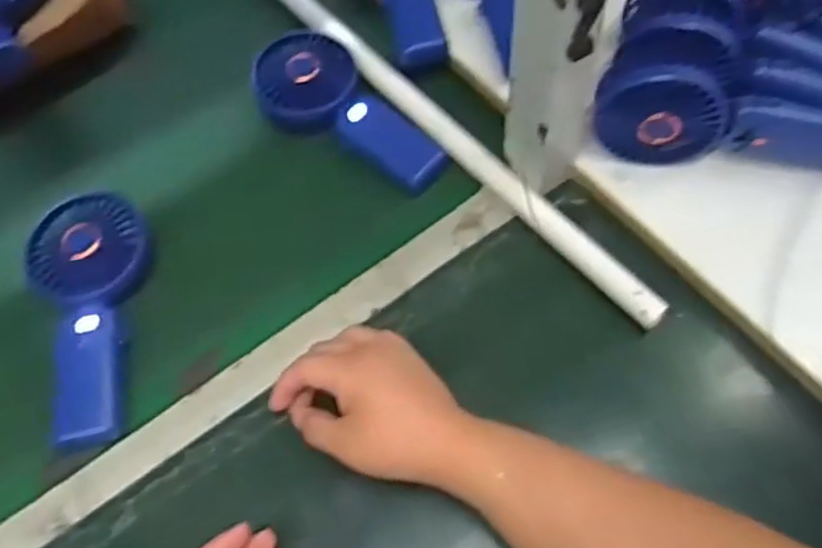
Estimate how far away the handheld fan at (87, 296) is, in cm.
53.9
